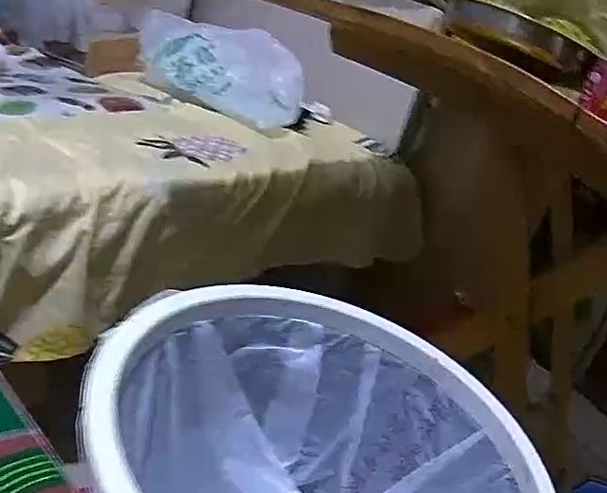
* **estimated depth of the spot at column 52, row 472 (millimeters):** 180
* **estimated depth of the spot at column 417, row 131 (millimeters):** 1144
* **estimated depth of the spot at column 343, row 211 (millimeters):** 972
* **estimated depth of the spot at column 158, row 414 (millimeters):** 282
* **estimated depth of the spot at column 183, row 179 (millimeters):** 722
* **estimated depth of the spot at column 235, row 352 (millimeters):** 338
